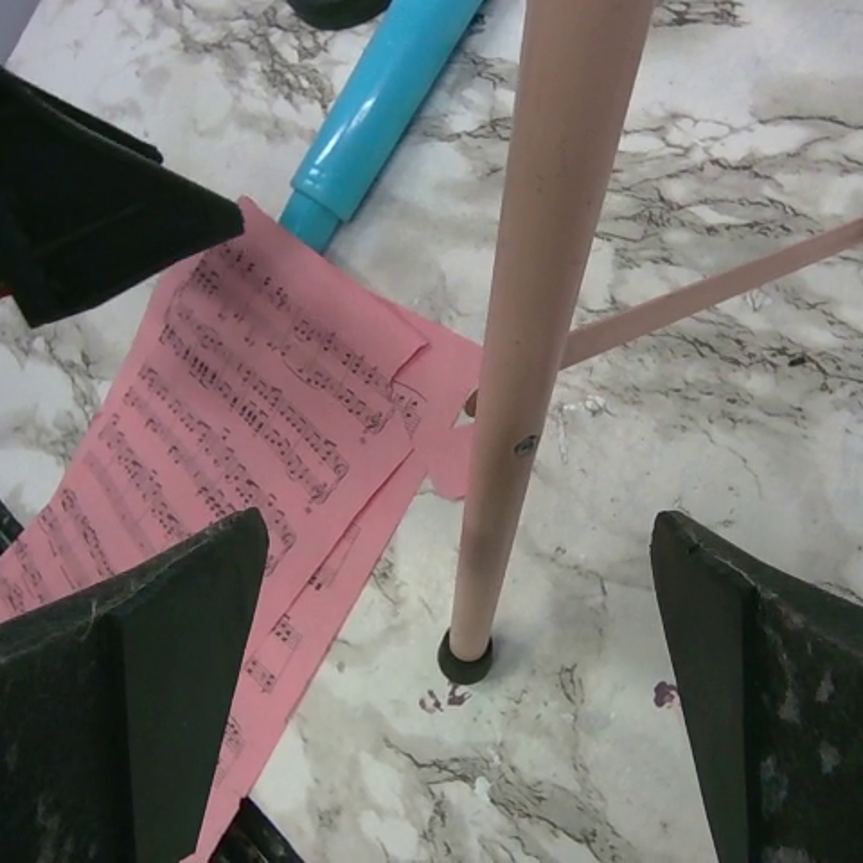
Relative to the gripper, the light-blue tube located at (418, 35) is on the left.
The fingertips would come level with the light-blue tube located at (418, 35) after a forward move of 0.26 metres.
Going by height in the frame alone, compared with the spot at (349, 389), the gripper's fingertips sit lower.
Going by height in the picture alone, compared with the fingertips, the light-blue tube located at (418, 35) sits higher.
